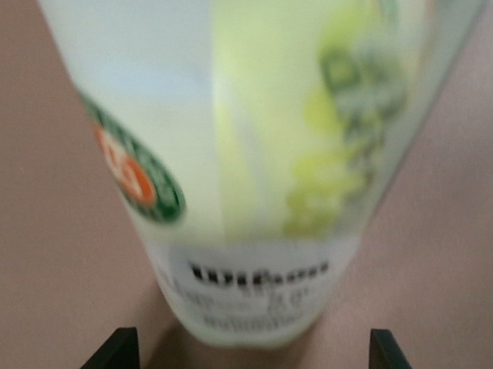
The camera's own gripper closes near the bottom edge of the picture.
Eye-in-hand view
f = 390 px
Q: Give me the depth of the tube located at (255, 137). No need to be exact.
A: around 7cm
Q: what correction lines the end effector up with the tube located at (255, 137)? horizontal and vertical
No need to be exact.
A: right: 1cm; up: 8cm
